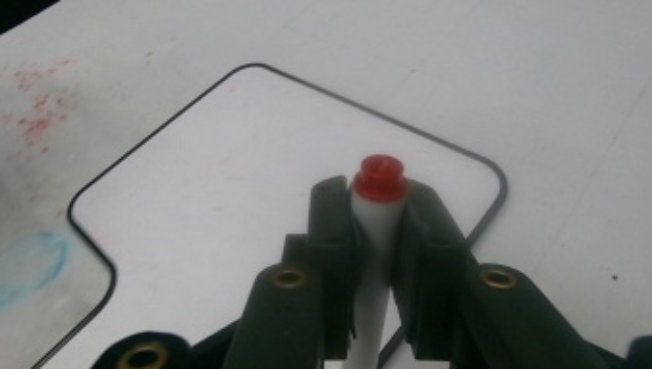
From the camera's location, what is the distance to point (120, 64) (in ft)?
1.130

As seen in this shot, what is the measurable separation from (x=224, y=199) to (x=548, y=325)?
192mm

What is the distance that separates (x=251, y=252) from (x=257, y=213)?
2.3 centimetres

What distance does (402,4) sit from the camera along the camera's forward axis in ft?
1.051

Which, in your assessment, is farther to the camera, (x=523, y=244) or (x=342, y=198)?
(x=523, y=244)

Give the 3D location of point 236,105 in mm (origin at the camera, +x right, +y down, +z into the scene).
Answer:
(-59, -52, 278)

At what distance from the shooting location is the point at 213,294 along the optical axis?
0.635 ft

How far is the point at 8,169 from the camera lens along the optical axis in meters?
0.290

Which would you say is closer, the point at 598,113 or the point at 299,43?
the point at 598,113

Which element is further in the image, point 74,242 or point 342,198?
point 74,242

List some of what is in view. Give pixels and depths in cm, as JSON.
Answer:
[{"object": "marker", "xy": [375, 250], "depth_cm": 9.1}]

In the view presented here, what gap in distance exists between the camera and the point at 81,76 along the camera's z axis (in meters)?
0.346

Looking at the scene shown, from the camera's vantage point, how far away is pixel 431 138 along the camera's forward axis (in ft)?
0.742

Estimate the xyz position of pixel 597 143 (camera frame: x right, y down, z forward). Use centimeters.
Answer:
(13.7, -2.0, 20.9)

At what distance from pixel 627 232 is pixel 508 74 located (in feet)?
0.384

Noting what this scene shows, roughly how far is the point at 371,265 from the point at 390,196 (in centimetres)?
1.7

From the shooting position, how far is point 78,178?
269 millimetres

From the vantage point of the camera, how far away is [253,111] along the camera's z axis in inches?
10.65
